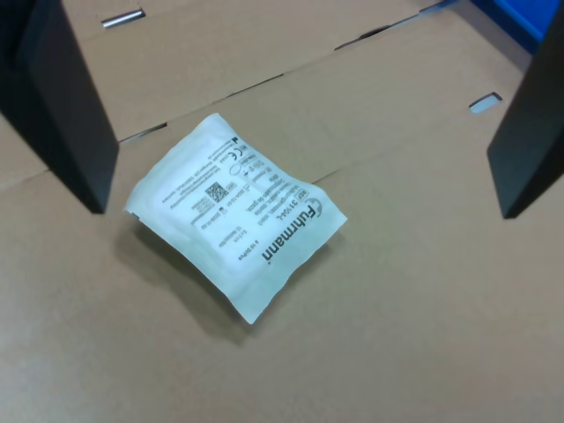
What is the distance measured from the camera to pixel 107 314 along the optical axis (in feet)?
0.793

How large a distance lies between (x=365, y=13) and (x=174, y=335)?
25.4 centimetres

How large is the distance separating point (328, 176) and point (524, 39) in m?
0.191

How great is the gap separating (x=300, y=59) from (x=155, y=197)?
15.3 cm

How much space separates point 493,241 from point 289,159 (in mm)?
119

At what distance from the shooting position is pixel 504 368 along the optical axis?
0.261 m

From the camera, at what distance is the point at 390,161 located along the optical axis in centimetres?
31.4

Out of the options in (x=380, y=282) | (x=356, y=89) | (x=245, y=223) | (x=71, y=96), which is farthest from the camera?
(x=356, y=89)

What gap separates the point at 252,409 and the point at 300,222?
0.084 meters

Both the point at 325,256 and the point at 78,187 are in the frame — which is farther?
the point at 325,256

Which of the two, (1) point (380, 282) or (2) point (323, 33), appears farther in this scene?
(2) point (323, 33)

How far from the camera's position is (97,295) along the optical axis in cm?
24.5

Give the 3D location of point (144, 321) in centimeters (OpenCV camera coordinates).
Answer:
(-6.2, 4.9, 24.3)

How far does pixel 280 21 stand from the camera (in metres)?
0.357

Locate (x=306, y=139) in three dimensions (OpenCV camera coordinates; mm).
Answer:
(12, -41, 311)

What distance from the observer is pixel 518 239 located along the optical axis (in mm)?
301

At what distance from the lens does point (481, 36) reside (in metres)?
0.384

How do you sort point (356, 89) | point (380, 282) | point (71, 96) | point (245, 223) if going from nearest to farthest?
point (71, 96)
point (245, 223)
point (380, 282)
point (356, 89)

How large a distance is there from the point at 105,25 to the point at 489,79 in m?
0.246

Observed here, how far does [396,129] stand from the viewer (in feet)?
1.073

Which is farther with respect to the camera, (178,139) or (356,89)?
(356,89)

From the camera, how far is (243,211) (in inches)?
9.66

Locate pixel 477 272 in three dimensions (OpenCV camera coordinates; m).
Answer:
(0.101, 0.033, 0.286)
